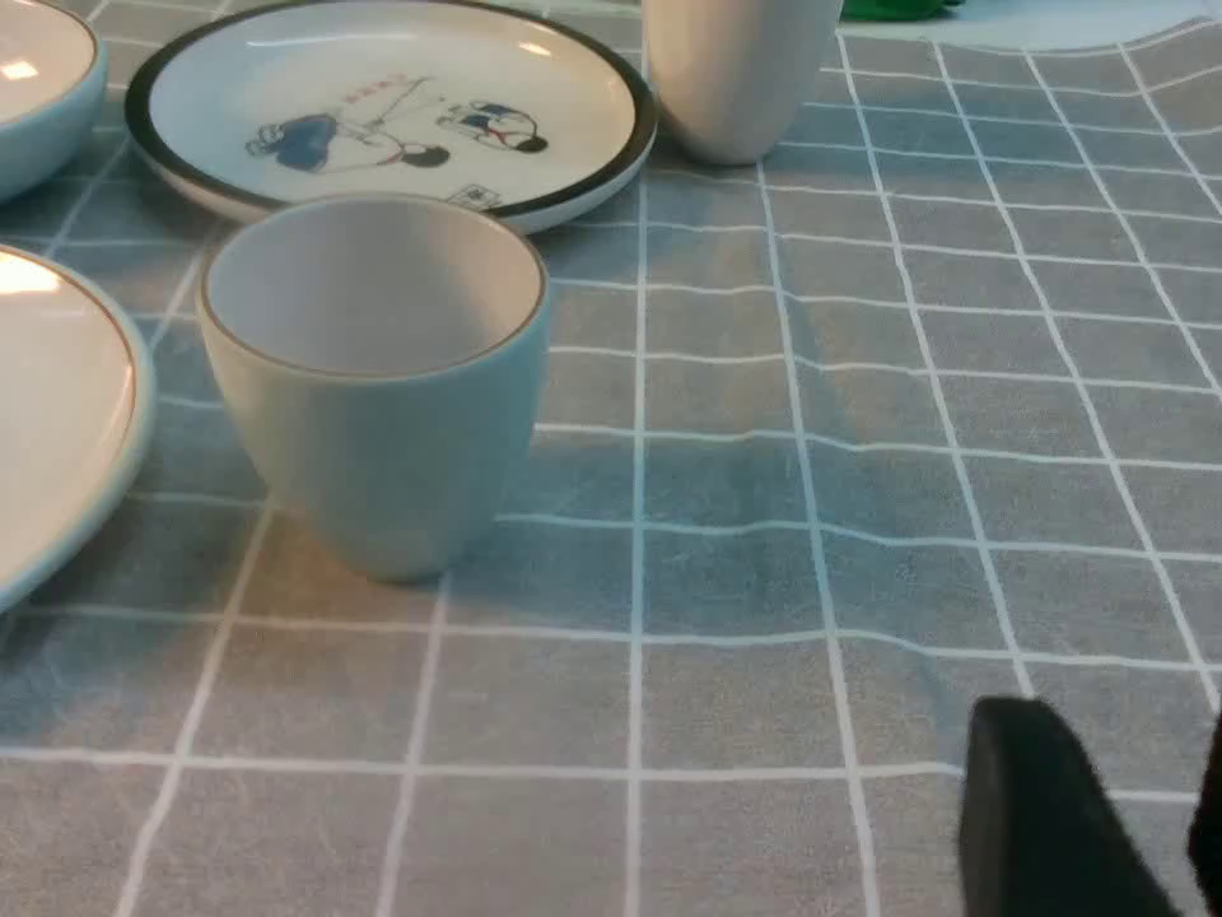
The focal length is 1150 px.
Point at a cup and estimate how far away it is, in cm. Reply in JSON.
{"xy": [374, 383], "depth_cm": 23.1}
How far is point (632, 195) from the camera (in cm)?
44.7
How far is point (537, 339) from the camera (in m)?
0.252
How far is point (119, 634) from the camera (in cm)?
27.0
